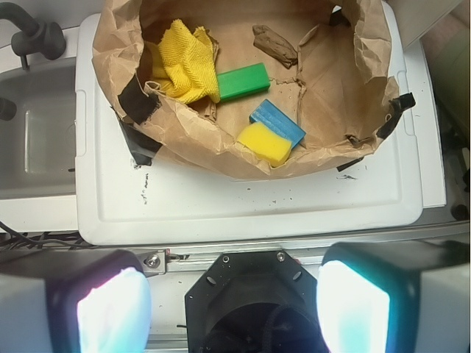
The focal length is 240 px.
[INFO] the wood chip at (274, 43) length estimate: 6.7 cm
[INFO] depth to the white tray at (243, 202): 28.4 cm
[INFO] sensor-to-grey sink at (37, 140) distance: 37.9 cm
